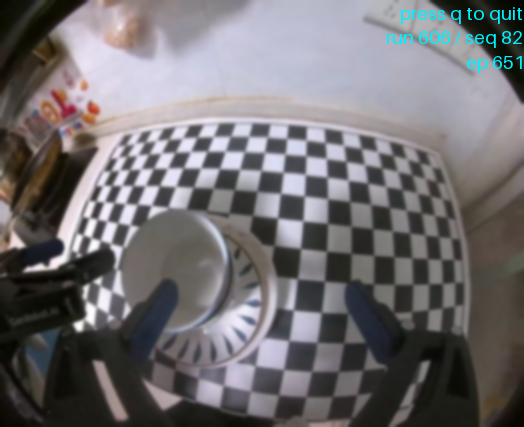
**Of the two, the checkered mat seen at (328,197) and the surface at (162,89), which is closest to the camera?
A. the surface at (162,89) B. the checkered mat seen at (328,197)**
B.

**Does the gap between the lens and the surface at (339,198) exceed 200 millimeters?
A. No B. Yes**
B.

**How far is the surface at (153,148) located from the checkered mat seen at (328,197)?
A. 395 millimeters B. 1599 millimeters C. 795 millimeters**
A.

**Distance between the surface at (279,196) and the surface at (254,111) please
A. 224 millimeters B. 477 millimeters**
A.

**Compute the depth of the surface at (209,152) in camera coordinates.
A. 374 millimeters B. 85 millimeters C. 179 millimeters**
A.

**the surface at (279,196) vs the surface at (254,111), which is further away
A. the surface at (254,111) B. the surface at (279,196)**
A.

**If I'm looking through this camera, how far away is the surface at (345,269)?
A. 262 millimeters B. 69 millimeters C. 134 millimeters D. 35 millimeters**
A.

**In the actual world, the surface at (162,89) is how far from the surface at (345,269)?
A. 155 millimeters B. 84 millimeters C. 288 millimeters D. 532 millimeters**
D.

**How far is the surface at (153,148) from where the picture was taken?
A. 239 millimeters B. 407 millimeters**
B.

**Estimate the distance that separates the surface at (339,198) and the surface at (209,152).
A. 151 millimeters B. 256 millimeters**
B.

